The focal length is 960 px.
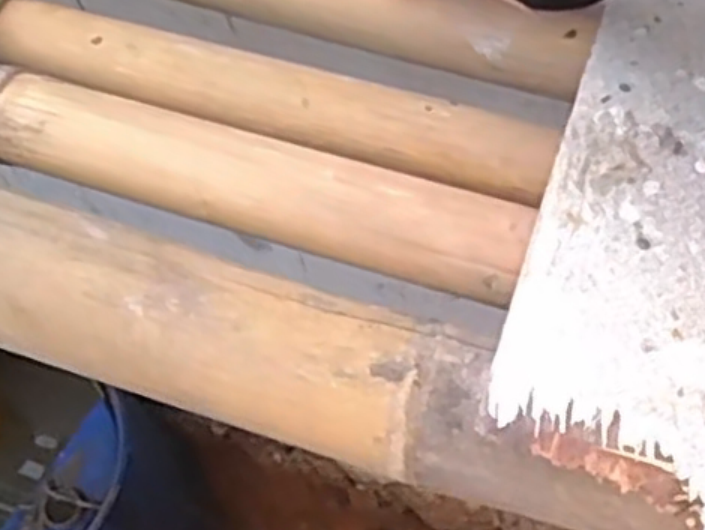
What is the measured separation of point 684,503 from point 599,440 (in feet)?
0.133

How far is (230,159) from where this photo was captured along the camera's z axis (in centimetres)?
49.8

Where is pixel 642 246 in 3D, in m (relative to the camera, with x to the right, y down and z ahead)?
(0.136, -0.008, 0.442)

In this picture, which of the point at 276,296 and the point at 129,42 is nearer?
the point at 276,296

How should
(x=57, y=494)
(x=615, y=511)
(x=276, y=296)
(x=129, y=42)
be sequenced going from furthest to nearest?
1. (x=57, y=494)
2. (x=129, y=42)
3. (x=276, y=296)
4. (x=615, y=511)

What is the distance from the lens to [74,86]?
53.6 cm

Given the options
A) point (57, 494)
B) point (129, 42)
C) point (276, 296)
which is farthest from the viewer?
point (57, 494)

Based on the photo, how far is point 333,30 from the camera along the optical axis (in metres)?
0.613

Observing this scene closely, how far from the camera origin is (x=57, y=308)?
466 millimetres

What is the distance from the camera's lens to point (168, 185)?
508mm

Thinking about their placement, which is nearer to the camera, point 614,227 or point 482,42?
point 614,227

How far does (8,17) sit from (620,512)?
434 millimetres

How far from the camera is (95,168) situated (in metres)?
0.519

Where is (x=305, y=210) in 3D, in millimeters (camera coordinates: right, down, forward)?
(-23, -27, 481)

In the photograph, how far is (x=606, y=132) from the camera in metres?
0.485

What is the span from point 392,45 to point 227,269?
0.702 ft

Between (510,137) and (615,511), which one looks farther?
(510,137)

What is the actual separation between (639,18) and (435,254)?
0.201m

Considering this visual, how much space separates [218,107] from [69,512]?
154.3 cm

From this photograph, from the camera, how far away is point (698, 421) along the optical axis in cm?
39.0

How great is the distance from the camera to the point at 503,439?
39.3cm

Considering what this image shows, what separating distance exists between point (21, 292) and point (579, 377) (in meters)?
0.266

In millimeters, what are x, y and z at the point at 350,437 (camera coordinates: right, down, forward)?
(-1, 80, 443)
